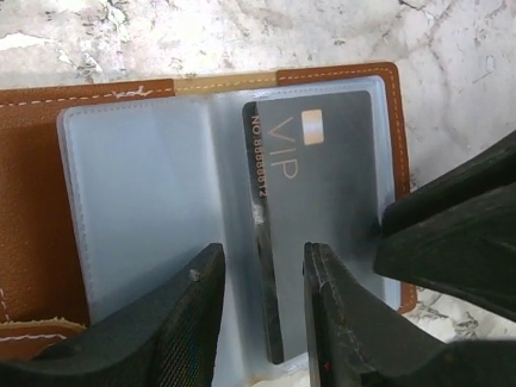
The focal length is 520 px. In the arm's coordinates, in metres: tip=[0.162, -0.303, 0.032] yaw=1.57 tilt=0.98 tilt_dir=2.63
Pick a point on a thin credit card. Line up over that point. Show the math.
Thin credit card: at (310, 133)
Spot straight below the gripper: (253, 250)
Gap right in the picture ≈ 0.021 m
Gap up in the picture ≈ 0.035 m
Picture right, in the arm's axes = (cos(yaw), sin(yaw)) = (cos(1.57), sin(1.57)) = (0.001, 1.000)
Picture up, in the arm's axes = (-sin(yaw), cos(yaw)) = (-1.000, 0.001)
Move = gap right × picture right + gap up × picture up = 0.021 × (0.001, 1.000) + 0.035 × (-1.000, 0.001) = (-0.035, 0.021) m
Target = tip + move = (0.162, -0.303) + (-0.035, 0.021) = (0.127, -0.282) m
Distance to move = √((-0.035)² + 0.021²) = 0.041 m
Lined up to begin with (within 0.02 m)? 0.041 ≥ 0.02, so no
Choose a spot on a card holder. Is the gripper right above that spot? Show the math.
Card holder: at (155, 153)
Spot straight below the gripper: (253, 250)
Gap right in the picture ≈ -0.033 m
Gap up in the picture ≈ 0.029 m
Picture right, in the arm's axes = (cos(yaw), sin(yaw)) = (cos(1.57), sin(1.57)) = (0.001, 1.000)
Picture up, in the arm's axes = (-sin(yaw), cos(yaw)) = (-1.000, 0.001)
Move = gap right × picture right + gap up × picture up = -0.033 × (0.001, 1.000) + 0.029 × (-1.000, 0.001) = (-0.029, -0.033) m
Target = tip + move = (0.162, -0.303) + (-0.029, -0.033) = (0.133, -0.336) m
Distance to move = √((-0.029)² + (-0.033)²) = 0.044 m
Lined up (within 0.02 m)? 0.044 ≥ 0.02, so no
